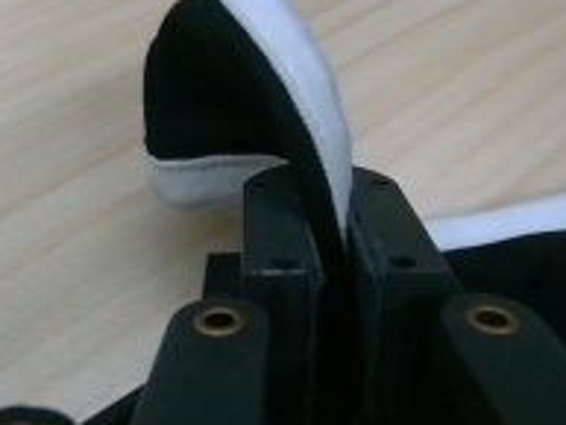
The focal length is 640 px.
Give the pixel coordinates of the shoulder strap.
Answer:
(253, 92)

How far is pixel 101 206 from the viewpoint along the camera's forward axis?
140 millimetres

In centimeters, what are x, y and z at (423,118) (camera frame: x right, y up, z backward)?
(3.6, 2.4, -16.2)

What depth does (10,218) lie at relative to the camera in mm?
136

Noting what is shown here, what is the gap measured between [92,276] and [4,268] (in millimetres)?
18

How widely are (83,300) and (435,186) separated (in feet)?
0.28

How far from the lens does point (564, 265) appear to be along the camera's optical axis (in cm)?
14.0

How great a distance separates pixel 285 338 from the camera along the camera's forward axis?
8.0 cm

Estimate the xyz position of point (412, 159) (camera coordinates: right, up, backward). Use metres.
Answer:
(0.031, 0.013, -0.156)

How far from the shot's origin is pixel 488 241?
0.14 metres

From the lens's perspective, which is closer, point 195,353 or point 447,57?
point 195,353

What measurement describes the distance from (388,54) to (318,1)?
1.02 inches

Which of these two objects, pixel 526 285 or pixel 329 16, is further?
pixel 329 16

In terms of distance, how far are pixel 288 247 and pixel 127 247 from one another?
2.51 inches

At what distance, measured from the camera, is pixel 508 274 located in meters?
0.14

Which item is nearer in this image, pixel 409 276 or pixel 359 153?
pixel 409 276

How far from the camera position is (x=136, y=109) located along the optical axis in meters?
0.15

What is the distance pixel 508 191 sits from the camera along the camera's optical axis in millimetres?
154
